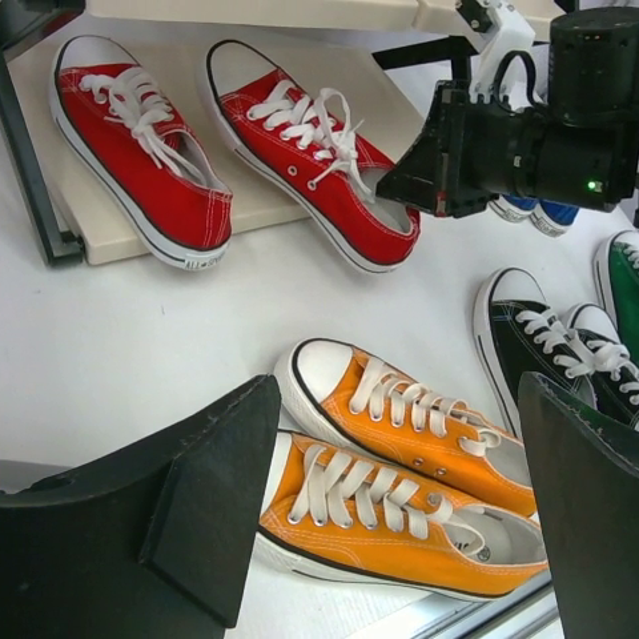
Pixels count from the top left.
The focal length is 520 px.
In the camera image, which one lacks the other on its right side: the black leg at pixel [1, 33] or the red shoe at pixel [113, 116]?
The red shoe

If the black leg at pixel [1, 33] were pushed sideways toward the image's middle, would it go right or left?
Right

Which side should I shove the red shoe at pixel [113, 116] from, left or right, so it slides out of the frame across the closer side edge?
Right

